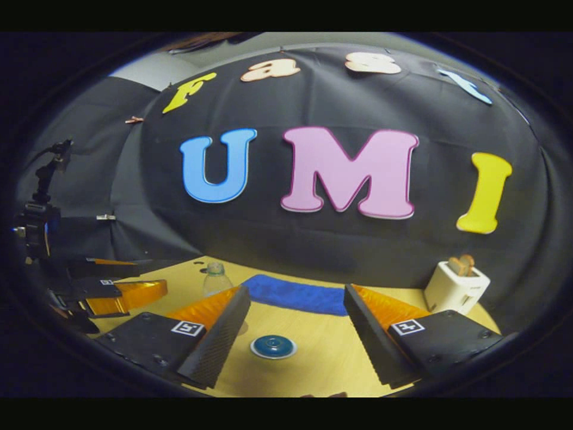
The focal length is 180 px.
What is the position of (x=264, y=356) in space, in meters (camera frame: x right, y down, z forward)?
(-0.048, 0.295, 0.226)

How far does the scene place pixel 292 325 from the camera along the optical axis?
1.173 ft

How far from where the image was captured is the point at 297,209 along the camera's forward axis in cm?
50.9

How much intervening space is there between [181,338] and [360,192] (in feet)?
1.58

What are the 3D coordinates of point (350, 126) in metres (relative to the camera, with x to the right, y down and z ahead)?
(0.167, -0.276, 0.407)

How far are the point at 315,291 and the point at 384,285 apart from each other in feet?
0.77

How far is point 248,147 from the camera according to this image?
51.3 centimetres

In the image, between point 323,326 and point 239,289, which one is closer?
point 239,289

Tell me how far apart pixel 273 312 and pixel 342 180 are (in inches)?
17.18

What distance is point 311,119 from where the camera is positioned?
17.15 inches

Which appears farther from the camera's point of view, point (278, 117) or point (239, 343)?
point (278, 117)

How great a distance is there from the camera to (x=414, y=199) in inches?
15.62

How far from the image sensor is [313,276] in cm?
56.5

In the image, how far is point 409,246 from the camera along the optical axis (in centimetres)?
42.9

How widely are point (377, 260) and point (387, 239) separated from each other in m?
0.08

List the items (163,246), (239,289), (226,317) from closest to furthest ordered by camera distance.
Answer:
(226,317), (239,289), (163,246)

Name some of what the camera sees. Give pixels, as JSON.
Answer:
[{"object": "worktop", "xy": [324, 364]}]

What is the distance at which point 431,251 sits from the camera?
1.326 ft
